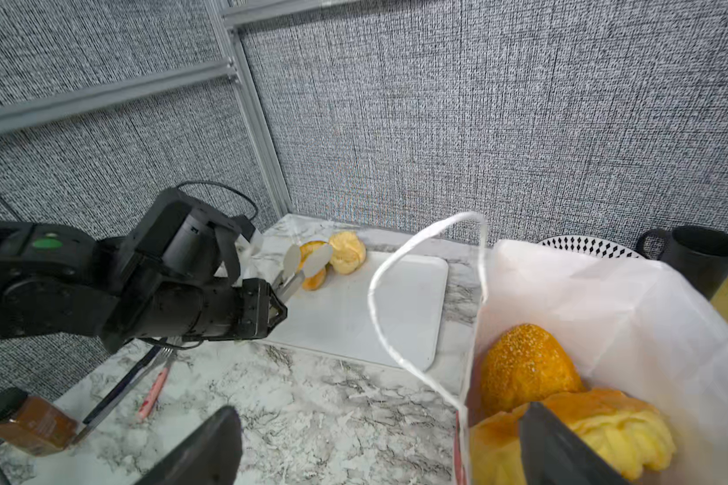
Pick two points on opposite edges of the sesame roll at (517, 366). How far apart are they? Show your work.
True size: about 8.2 cm
Edges: (479, 378), (566, 353)
Size in pixels = sqrt((566 - 479)^2 + (378 - 353)^2) = 91 px
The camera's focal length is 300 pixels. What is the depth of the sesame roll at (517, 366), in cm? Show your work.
Distance from the camera = focal length * true size / size in pixels = 300 * 8.2 / 91 = 27.0 cm
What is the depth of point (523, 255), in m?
0.25
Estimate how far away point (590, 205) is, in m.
0.58
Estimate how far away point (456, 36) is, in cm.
52.7
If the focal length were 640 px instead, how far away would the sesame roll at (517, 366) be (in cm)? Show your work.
Distance from the camera = focal length * true size / size in pixels = 640 * 8.2 / 91 = 57.7 cm
